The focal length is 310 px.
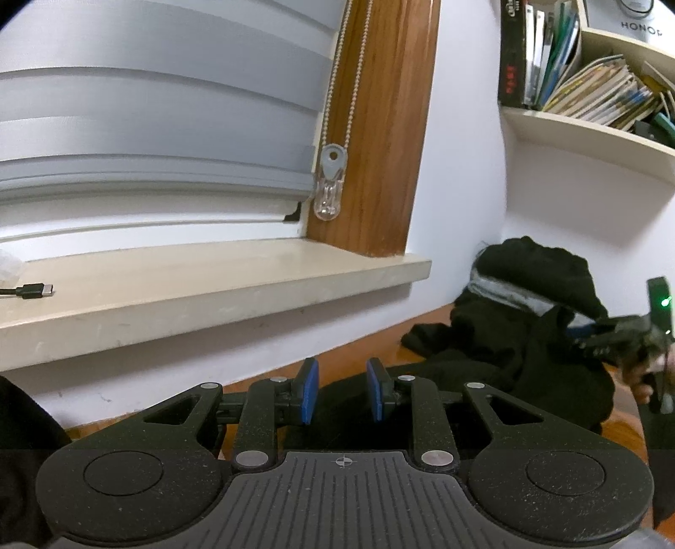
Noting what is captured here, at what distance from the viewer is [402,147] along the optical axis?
1.128 ft

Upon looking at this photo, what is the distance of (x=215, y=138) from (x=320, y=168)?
0.438ft

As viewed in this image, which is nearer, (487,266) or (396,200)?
(396,200)

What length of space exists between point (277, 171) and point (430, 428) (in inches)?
12.81

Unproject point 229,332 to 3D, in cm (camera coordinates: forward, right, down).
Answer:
(26.5, -10.0, 4.1)

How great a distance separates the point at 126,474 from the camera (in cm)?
4.4

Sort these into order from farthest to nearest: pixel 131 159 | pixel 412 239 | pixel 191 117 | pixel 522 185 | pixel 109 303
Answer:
pixel 522 185, pixel 412 239, pixel 191 117, pixel 131 159, pixel 109 303

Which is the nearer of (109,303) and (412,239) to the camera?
(109,303)

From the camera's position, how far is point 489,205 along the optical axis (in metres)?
0.682

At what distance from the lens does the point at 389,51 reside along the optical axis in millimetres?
299

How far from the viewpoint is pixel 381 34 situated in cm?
29.6

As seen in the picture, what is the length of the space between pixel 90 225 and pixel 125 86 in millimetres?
129

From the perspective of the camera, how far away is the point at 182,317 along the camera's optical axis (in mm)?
184

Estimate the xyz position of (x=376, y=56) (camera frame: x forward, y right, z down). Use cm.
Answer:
(30.7, 4.0, -27.7)

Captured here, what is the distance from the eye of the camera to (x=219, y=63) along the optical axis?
0.236m

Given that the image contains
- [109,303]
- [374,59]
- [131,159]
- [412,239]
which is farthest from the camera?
[412,239]

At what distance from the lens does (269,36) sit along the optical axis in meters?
0.257

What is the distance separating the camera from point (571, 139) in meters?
0.584

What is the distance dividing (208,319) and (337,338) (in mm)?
207

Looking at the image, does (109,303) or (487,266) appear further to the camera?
(487,266)

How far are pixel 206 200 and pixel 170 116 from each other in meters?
0.101

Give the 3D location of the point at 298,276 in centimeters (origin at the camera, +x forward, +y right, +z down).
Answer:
(26.0, -3.7, -0.8)

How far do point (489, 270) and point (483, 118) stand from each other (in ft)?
1.101
